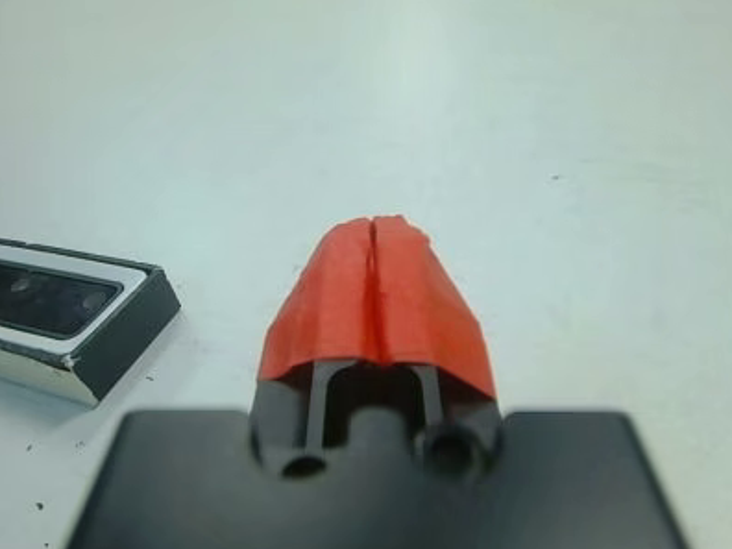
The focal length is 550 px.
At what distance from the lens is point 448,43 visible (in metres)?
0.409

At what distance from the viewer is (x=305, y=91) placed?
371 mm

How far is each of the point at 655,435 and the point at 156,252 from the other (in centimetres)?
20.6

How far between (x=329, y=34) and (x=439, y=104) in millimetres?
182

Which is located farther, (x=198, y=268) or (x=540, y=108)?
(x=540, y=108)

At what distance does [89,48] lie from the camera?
1.708 feet

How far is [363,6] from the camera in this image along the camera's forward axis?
0.514m

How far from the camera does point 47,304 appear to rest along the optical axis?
7.65 inches

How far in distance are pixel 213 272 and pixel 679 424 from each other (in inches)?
6.86

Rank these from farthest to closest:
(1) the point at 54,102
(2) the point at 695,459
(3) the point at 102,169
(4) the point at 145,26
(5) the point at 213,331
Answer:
(4) the point at 145,26
(1) the point at 54,102
(3) the point at 102,169
(5) the point at 213,331
(2) the point at 695,459

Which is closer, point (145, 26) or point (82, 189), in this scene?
point (82, 189)

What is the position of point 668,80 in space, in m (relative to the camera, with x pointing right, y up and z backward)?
(0.171, 0.110, -0.313)

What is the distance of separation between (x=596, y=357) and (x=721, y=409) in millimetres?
35

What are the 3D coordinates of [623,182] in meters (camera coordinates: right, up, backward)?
(0.113, 0.040, -0.240)

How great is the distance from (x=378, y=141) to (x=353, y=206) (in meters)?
0.064

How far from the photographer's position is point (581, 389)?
161 millimetres

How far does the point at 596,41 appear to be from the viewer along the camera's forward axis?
1.234ft

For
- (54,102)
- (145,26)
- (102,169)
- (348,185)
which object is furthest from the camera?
(145,26)

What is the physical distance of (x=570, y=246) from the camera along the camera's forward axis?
211 millimetres

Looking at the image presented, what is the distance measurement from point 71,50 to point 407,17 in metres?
0.321

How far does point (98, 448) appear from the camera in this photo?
0.168 m

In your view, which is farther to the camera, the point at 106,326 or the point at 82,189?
the point at 82,189

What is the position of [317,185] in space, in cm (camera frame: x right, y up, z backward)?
(-2.4, 4.4, -27.3)
